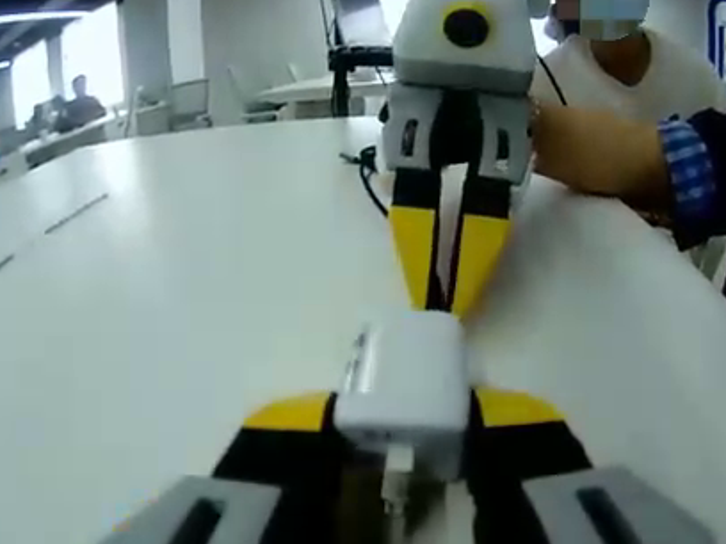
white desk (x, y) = (120, 308)
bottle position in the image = No bottle in this image
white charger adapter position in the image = (401, 390)
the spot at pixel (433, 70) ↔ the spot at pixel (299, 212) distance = 168 mm
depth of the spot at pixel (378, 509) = 98 mm
